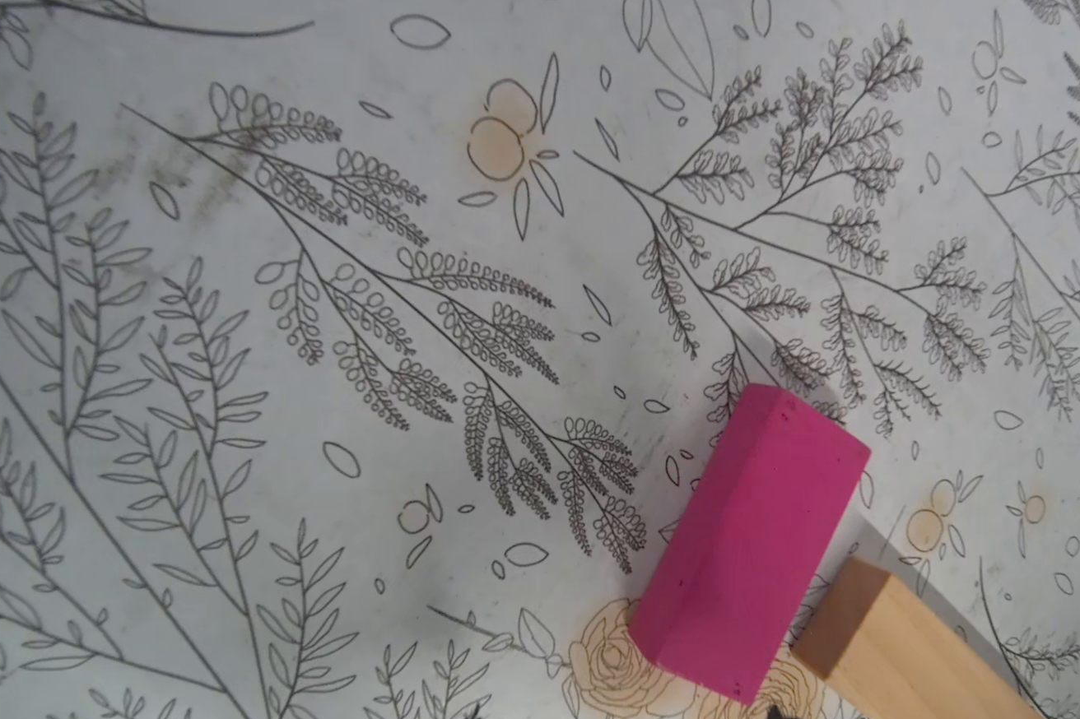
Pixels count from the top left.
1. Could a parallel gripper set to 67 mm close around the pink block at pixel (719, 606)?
yep
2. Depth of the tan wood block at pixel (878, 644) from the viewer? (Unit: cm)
Estimated at 13.3 cm.
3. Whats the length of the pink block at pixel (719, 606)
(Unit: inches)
Approximately 2.3 in.
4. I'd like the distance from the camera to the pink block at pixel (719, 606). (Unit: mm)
117 mm from the camera.
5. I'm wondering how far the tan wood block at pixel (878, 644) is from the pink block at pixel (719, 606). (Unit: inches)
The distance is about 1.8 in.
